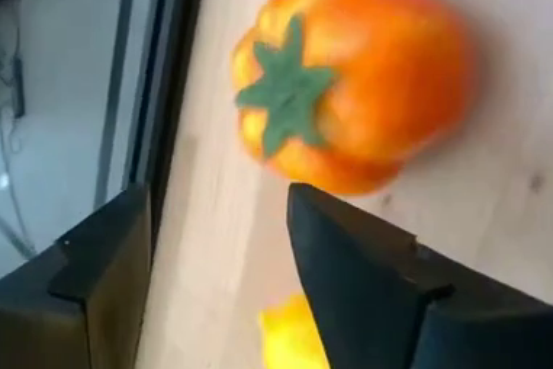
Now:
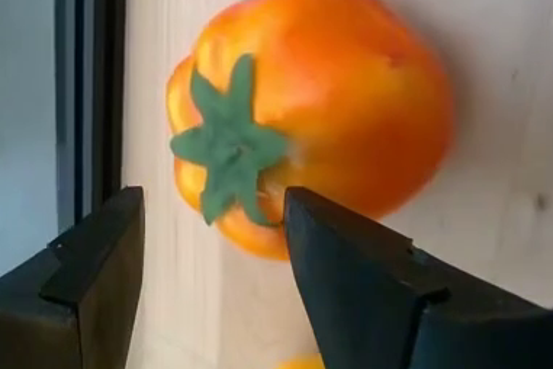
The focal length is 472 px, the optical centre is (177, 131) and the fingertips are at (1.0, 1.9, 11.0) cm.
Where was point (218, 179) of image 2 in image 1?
[276, 118]
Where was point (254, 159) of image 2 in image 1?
[307, 93]
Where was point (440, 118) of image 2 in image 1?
[461, 77]
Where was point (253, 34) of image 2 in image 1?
out of view
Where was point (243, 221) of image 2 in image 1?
[296, 151]
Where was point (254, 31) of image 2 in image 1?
out of view
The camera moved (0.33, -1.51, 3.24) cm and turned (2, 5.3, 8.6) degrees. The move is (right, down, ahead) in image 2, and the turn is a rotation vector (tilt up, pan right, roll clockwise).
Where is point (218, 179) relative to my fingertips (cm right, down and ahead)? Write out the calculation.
Match in image 1: (276, 118)
Lens distortion: small
Corrected for the turn = (276, 118) rotated by (-2, -5.3, -8.6) degrees = (229, 123)
Shift in y = 123 - 179 = -56 px
Pixels from centre = 123 - 131 = -8 px
Depth = (focal length * move down - pixels from centre * move ahead) / shift = (472 * (-1.51) - (-8) * 3.24) / (-56) = (-712.72 - (-25.92)) / (-56) = -686.8 / (-56) = 12.3 cm
Right of the camera = (x - centre x) * depth / focal length = (218 - 177) * 12.3 / 472 = 1.1 cm
Down from the camera = (y - centre y) * depth / focal length = (179 - 131) * 12.3 / 472 = 1.3 cm
Offset = (right, down, depth) - fingertips = (1.1, 1.3, 12.3) - (1.0, 1.9, 11.0) = (0.1, -0.6, 1.3) cm
Would closing now pinch that exact spot? maybe
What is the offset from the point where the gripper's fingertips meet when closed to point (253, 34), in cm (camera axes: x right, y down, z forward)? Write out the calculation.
Match in image 1: out of view, so can't triangulate
Depth by eye: about 12.3 cm
Right of the camera = (x - centre x) * depth / focal length = (253 - 177) * 12.3 / 472 = 2.0 cm
Down from the camera = (y - centre y) * depth / focal length = (34 - 131) * 12.3 / 472 = -2.5 cm
Offset = (right, down, depth) - fingertips = (2.0, -2.5, 12.3) - (1.0, 1.9, 11.0) = (1.0, -4.4, 1.3) cm
Would closing now pinch that exact spot? no
